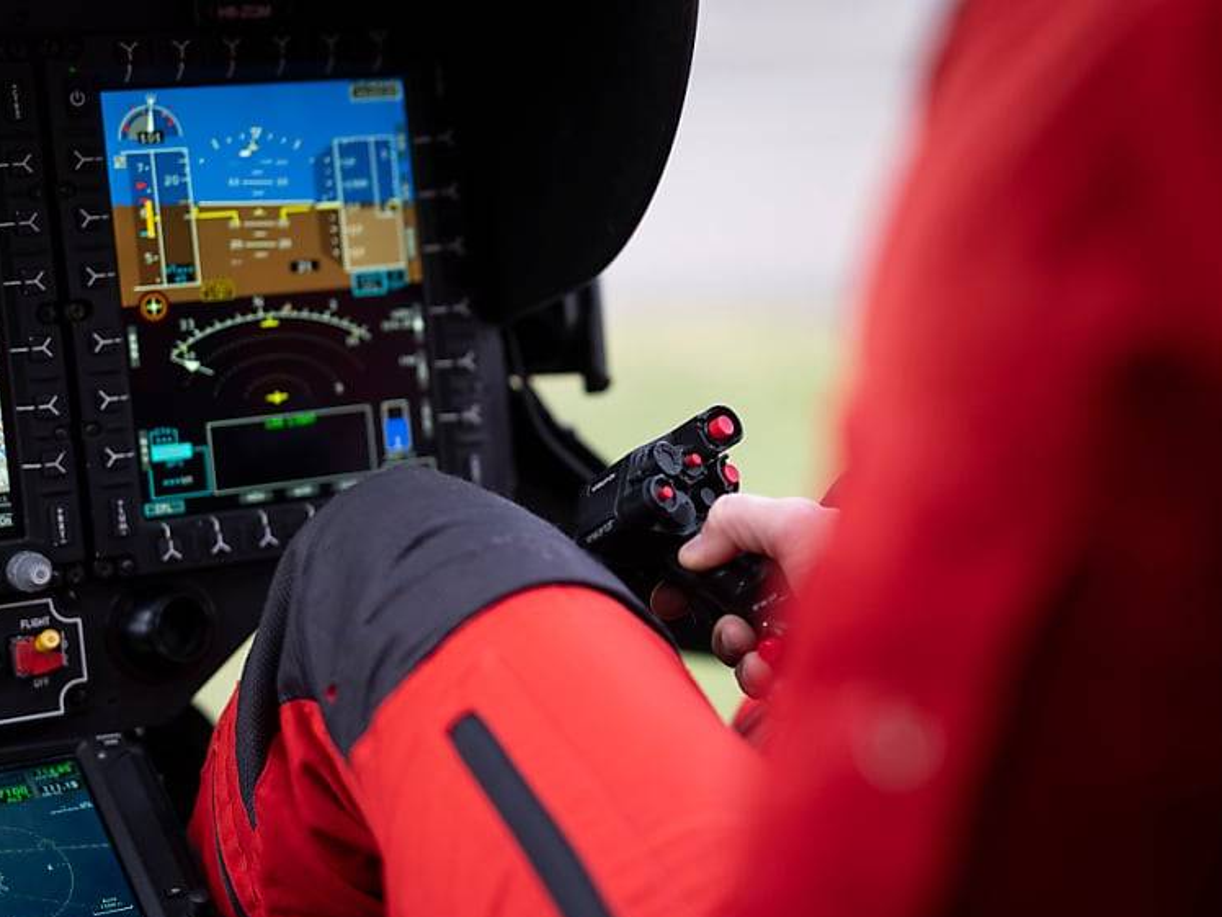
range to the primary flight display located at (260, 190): 140 centimeters.
